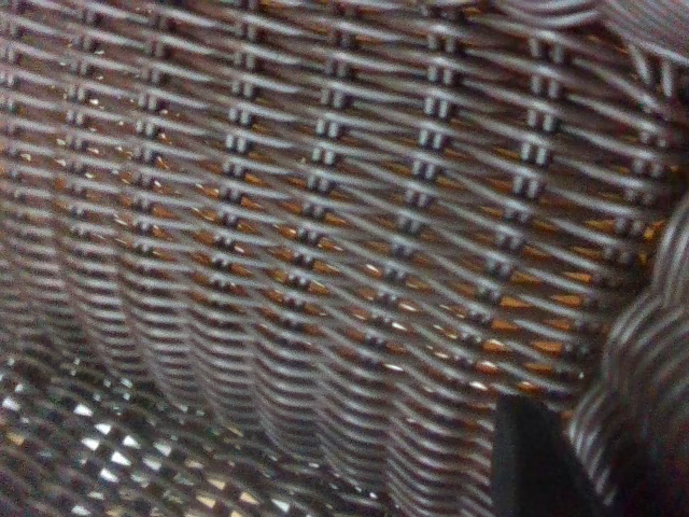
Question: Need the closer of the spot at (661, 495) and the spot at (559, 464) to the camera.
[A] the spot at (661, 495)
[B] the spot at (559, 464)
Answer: B

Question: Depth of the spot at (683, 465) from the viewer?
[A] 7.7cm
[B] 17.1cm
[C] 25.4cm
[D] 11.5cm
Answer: D

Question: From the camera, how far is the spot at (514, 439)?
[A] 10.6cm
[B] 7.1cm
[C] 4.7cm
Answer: A

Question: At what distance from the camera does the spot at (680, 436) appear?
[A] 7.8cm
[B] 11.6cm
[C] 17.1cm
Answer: B

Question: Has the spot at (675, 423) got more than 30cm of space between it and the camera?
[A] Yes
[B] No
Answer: B

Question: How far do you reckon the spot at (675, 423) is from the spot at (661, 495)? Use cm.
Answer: 1.5cm.

